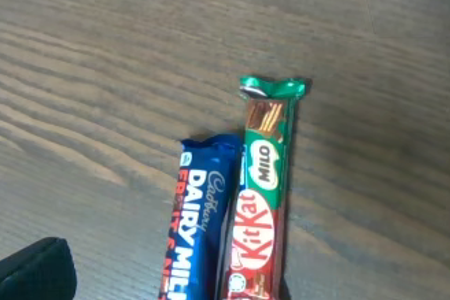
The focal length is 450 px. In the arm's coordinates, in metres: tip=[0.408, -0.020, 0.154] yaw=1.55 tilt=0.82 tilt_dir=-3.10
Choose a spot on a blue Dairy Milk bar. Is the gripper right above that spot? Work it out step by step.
Blue Dairy Milk bar: pixel (191, 260)
Where the gripper would land: (288, 270)
Offset right in the image: about -0.050 m
Offset up in the image: about 0.004 m
Image right, in the arm's axes = (cos(yaw), sin(yaw)) = (cos(1.55), sin(1.55)) = (0.021, 1.000)
Image up, in the arm's axes = (-sin(yaw), cos(yaw)) = (-1.000, 0.021)
Move = offset right * image right + offset up * image up = -0.050 * (0.021, 1.000) + 0.004 * (-1.000, 0.021) = (-0.005, -0.050) m
Goal = tip + move = (0.408, -0.020) + (-0.005, -0.050) = (0.403, -0.070) m
Length of the move = sqrt((-0.005)^2 + (-0.050)^2) = 0.050 m
Lined up (within 0.02 m)? 0.050 >= 0.02, so no
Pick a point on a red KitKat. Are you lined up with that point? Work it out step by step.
Red KitKat: pixel (259, 207)
Where the gripper would land: (288, 270)
Offset right in the image: about -0.015 m
Offset up in the image: about 0.032 m
Image right, in the arm's axes = (cos(yaw), sin(yaw)) = (cos(1.55), sin(1.55)) = (0.021, 1.000)
Image up, in the arm's axes = (-sin(yaw), cos(yaw)) = (-1.000, 0.021)
Move = offset right * image right + offset up * image up = -0.015 * (0.021, 1.000) + 0.032 * (-1.000, 0.021) = (-0.032, -0.014) m
Goal = tip + move = (0.408, -0.020) + (-0.032, -0.014) = (0.376, -0.034) m
Length of the move = sqrt((-0.032)^2 + (-0.014)^2) = 0.035 m
Lined up (within 0.02 m)? 0.035 >= 0.02, so no
